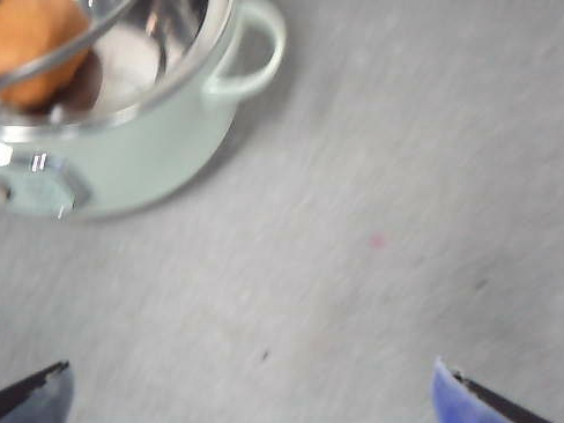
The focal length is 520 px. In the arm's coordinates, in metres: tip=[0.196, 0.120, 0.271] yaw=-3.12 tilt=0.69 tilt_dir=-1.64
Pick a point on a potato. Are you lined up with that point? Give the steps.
Potato: pixel (28, 52)
Spot straight below the gripper: (232, 420)
Offset right in the picture ≈ -0.138 m
Offset up in the picture ≈ 0.220 m
Picture right, in the arm's axes = (cos(yaw), sin(yaw)) = (cos(-3.12), sin(-3.12)) = (-1.000, -0.022)
Picture up, in the arm's axes = (-sin(yaw), cos(yaw)) = (0.022, -1.000)
Move = offset right * picture right + offset up * picture up = -0.138 * (-1.000, -0.022) + 0.220 * (0.022, -1.000) = (0.143, -0.217) m
New position = tip + move = (0.196, 0.120) + (0.143, -0.217) = (0.339, -0.097) m
Distance to move = sqrt(0.143^2 + (-0.217)^2) = 0.260 m
Lined up (within 0.02 m)? 0.260 >= 0.02, so no
